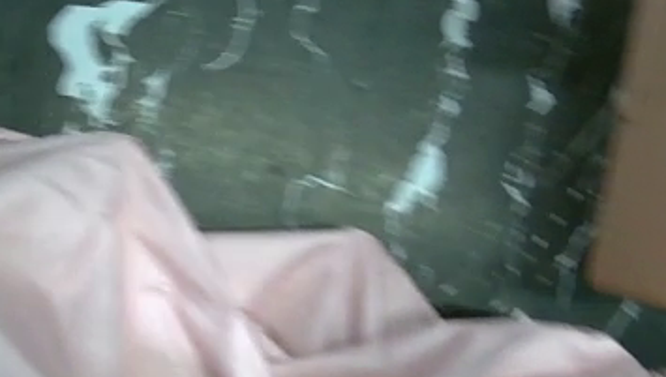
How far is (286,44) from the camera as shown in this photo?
29.2cm

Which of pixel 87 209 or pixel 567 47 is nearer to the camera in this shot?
pixel 87 209

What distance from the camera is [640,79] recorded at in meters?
0.326

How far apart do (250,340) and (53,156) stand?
80 millimetres

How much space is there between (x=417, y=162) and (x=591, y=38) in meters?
0.078

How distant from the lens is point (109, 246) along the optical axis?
8.69 inches

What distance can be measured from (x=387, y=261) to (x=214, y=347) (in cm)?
8.6

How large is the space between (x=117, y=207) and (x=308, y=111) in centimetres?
9.2

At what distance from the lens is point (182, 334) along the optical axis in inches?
9.16

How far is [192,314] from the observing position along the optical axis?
236 millimetres

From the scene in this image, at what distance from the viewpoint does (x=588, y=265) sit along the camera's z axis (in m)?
0.334

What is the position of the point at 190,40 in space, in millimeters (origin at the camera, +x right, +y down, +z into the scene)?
(-49, -50, 281)

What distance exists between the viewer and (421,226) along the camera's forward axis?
1.020 ft

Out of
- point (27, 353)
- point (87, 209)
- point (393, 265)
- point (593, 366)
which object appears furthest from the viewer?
point (393, 265)

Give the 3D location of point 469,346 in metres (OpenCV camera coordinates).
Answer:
(0.043, 0.051, 0.273)

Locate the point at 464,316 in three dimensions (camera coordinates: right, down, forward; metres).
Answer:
(0.047, 0.048, 0.318)

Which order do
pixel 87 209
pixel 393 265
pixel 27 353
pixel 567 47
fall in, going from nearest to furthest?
pixel 27 353 → pixel 87 209 → pixel 393 265 → pixel 567 47

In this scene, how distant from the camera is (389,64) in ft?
0.999

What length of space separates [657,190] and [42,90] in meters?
0.211

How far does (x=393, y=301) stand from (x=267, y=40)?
10.2 cm

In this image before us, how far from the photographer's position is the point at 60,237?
211mm

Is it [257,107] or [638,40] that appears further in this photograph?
[638,40]
